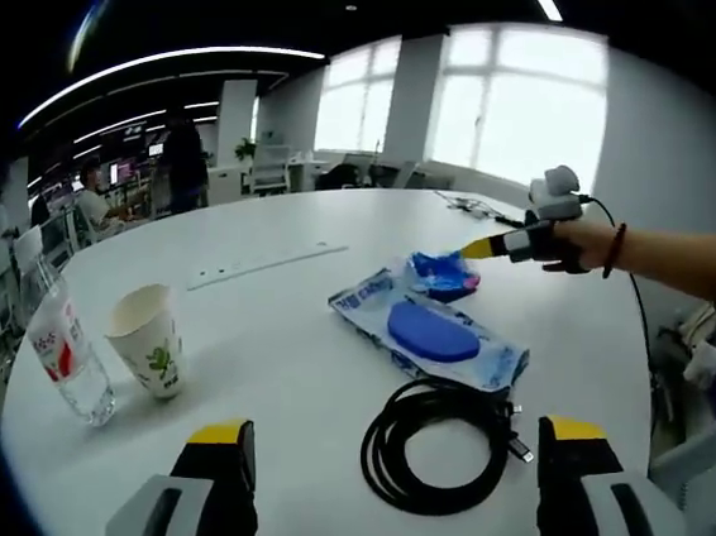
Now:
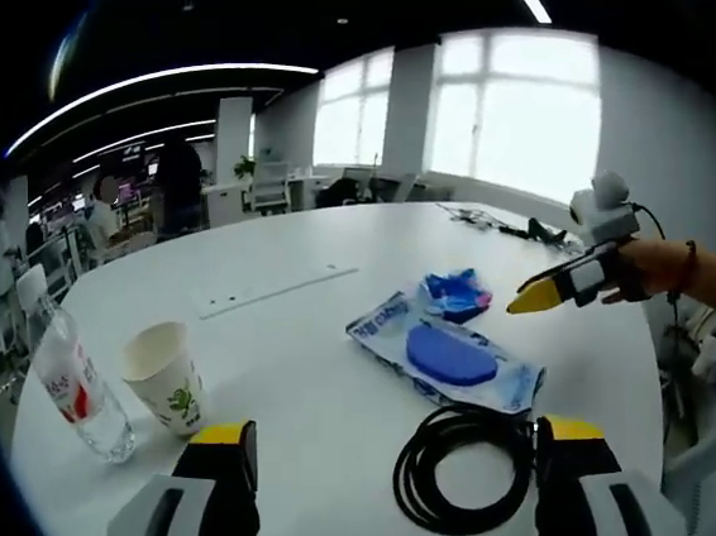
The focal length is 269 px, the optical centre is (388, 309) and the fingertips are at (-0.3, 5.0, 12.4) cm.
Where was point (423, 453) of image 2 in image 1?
[393, 428]
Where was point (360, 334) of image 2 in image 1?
[342, 306]
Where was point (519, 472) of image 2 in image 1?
[495, 452]
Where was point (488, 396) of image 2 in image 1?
[467, 373]
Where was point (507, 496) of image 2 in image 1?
[482, 476]
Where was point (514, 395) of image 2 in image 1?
[493, 373]
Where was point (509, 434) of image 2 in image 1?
[486, 413]
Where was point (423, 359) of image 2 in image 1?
[404, 334]
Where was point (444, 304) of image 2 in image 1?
[430, 282]
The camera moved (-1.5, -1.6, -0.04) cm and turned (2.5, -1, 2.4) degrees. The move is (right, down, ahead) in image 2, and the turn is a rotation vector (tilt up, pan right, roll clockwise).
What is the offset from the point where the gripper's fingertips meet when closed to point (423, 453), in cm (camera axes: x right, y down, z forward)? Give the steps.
In image 1: (393, 428)
Lens distortion: too large to triangulate
Depth by eye: about 18.5 cm
Right of the camera: about 2.7 cm
Down from the camera: about 11.0 cm
From the fingertips = (right, down, depth) - fingertips = (2.7, 11.0, 18.5) - (-0.3, 5.0, 12.4) = (3.0, 6.0, 6.1) cm
Between the fingers? no
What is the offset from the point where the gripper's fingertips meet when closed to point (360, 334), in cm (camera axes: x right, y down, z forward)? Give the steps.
In image 1: (342, 306)
Lens distortion: small
With the camera's turn undone = (342, 306) rotated by (-2.5, 1, -2.4) degrees = (347, 320)
Disparity in y = 320 - 334 = -14 px
Pixels from centre = 320 - 309 = 11 px
Depth = (focal length * move down - pixels from centre * move ahead) / disparity = (269 * (-1.6) - 11 * (-0.04)) / (-14) = (-430.4 - (-0.44)) / (-14) = -429.96 / (-14) = 30.7 cm
Right of the camera = (x - centre x) * depth / focal length = (360 - 388) * 30.7 / 269 = -3.2 cm
Down from the camera = (y - centre y) * depth / focal length = (334 - 309) * 30.7 / 269 = 2.9 cm
From the fingertips = (right, down, depth) - fingertips = (-3.2, 2.9, 30.7) - (-0.3, 5.0, 12.4) = (-2.9, -2.1, 18.3) cm
Between the fingers? no
